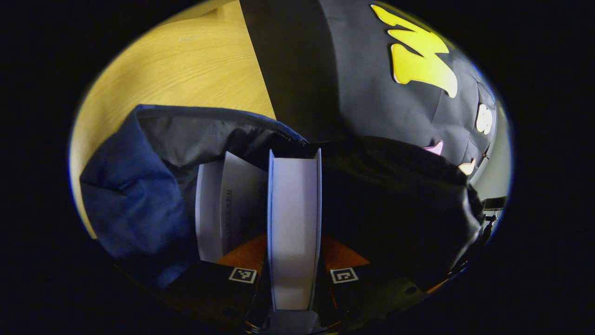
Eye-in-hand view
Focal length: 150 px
the white book at (294, 223) depth:
0.10 meters
distance from camera to pixel (275, 205):
0.10 meters
3D dist the white book at (294, 223) to pixel (357, 114):
0.36 meters
pixel (302, 89) → pixel (279, 84) length:
0.06 meters
camera-nearest of pixel (357, 114) and pixel (361, 90):
pixel (361, 90)
